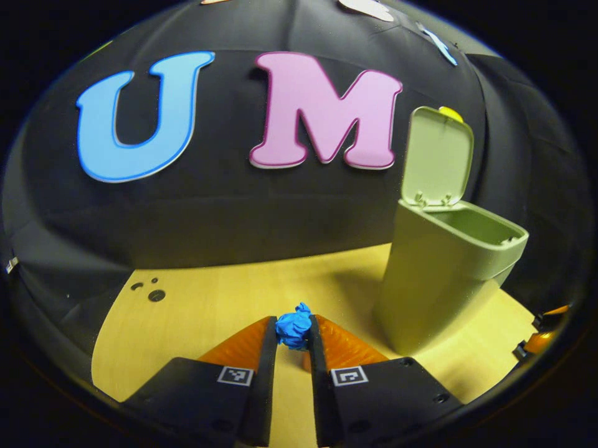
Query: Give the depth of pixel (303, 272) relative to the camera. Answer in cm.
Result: It's about 55.5 centimeters away.
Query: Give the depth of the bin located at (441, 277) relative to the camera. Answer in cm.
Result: It's about 20.3 centimeters away.
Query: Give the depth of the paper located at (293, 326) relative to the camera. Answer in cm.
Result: It's about 11.2 centimeters away.
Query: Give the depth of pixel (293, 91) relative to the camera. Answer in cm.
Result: It's about 31.8 centimeters away.
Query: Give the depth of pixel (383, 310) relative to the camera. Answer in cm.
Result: It's about 35.5 centimeters away.
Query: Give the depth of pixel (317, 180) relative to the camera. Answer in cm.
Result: It's about 44.3 centimeters away.
